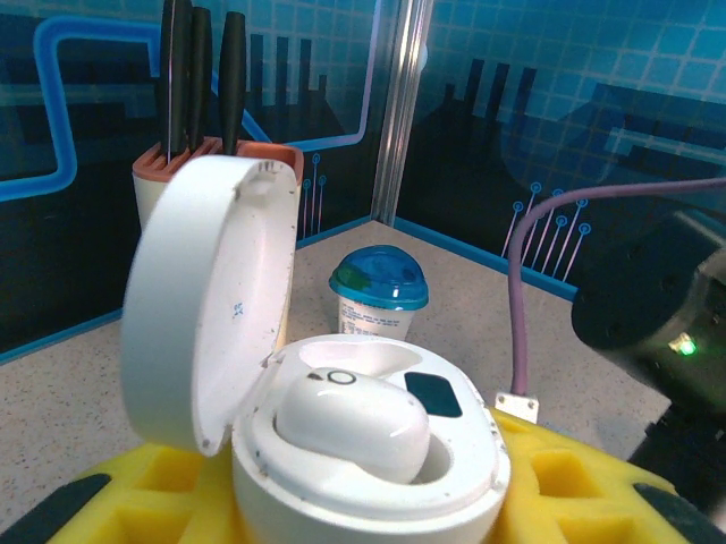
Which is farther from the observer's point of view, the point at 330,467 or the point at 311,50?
the point at 311,50

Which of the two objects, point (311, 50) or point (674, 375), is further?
point (311, 50)

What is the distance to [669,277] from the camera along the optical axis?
0.171 metres

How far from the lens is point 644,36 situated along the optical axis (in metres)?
0.571

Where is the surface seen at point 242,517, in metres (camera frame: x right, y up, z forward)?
(-0.017, -0.034, 0.060)

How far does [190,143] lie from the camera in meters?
0.393

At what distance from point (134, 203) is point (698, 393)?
0.523 m

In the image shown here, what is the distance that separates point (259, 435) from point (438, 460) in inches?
1.00

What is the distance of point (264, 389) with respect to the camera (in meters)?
0.073

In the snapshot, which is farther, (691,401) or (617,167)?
(617,167)

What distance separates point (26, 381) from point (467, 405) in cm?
46.4

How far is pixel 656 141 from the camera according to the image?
598 millimetres

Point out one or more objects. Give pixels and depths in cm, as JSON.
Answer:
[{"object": "open white pebble-shaped charging case", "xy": [374, 455], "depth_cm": 5.6}]

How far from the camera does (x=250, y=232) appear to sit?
7.9cm

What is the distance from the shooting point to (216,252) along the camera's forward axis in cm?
5.3

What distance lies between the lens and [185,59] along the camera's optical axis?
0.363 m

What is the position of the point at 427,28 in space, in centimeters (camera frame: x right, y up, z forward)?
(10.8, 40.7, 73.5)

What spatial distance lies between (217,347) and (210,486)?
20 millimetres
